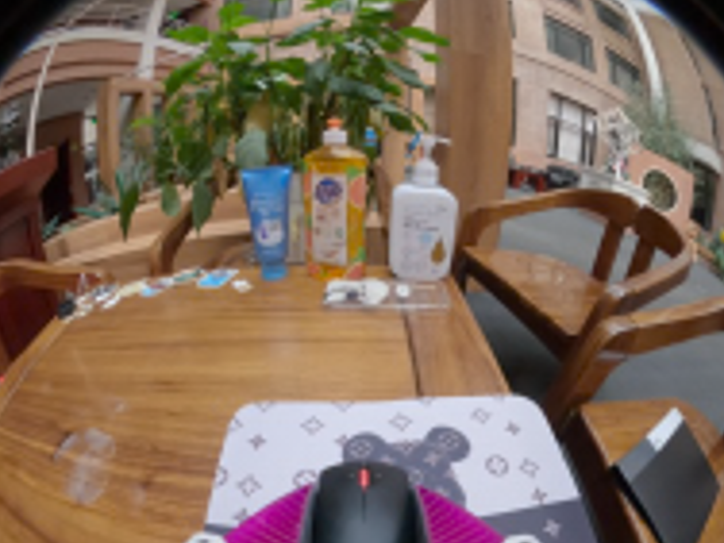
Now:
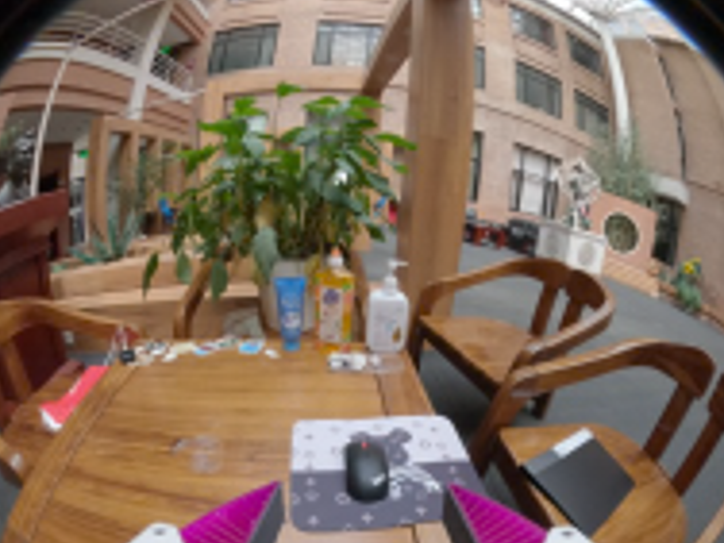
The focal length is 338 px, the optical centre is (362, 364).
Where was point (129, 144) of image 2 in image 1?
[141, 102]
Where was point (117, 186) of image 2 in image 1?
[131, 143]
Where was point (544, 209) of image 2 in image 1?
[583, 159]
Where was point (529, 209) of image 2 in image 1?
[567, 157]
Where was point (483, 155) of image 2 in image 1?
[517, 101]
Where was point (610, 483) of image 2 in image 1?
[701, 489]
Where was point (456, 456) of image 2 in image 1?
[559, 491]
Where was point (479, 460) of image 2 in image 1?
hidden
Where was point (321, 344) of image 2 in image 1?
[317, 268]
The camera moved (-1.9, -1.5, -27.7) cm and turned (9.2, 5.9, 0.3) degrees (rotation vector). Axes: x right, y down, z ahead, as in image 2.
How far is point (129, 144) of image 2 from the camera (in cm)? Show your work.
Same point in image 1: (141, 102)
Lens distortion: too large to triangulate
Depth by eye ≈ 393.7 cm
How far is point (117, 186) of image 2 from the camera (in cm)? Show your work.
Same point in image 1: (131, 143)
Lens distortion: too large to triangulate
Depth by eye ≈ 414.6 cm
